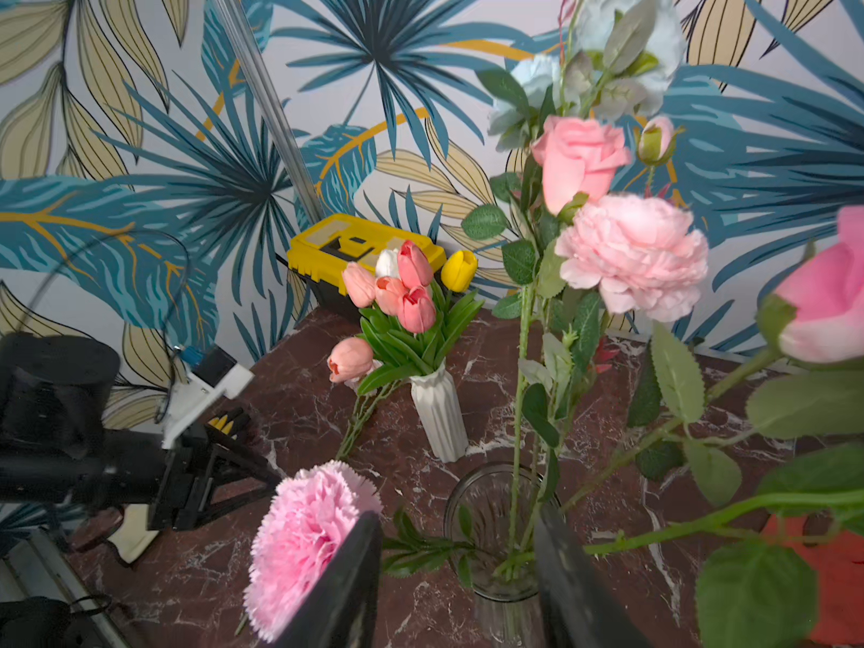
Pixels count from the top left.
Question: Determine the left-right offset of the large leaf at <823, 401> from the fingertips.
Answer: 0.139 meters right.

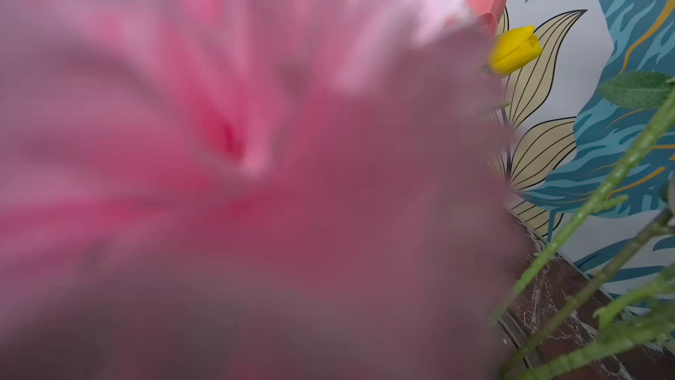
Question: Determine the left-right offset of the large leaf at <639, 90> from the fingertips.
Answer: 0.142 meters right.

